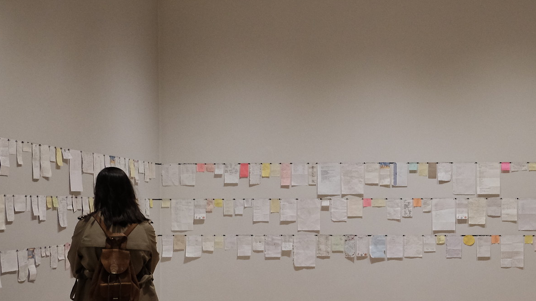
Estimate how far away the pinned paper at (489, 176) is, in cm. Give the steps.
Edges: (488, 162), (488, 195)
Actual size: about 30.2 cm
Size in pixels = 195 - 162 = 33 px
Focal length: about 820 px
Distance = focal length * actual size / size in pixels = 820 * 30.2 / 33 = 750.4 cm
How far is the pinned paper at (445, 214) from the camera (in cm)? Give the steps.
Edges: (443, 198), (443, 231)
Actual size: about 30.5 cm
Size in pixels = 231 - 198 = 33 px
Distance = focal length * actual size / size in pixels = 820 * 30.5 / 33 = 757.9 cm
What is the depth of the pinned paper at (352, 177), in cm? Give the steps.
Edges: (352, 163), (352, 194)
Actual size: about 29.2 cm
Size in pixels = 194 - 163 = 31 px
Distance = focal length * actual size / size in pixels = 820 * 29.2 / 31 = 772.4 cm
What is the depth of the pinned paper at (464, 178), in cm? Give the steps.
Edges: (464, 161), (464, 195)
Actual size: about 30.3 cm
Size in pixels = 195 - 161 = 34 px
Distance = focal length * actual size / size in pixels = 820 * 30.3 / 34 = 730.8 cm
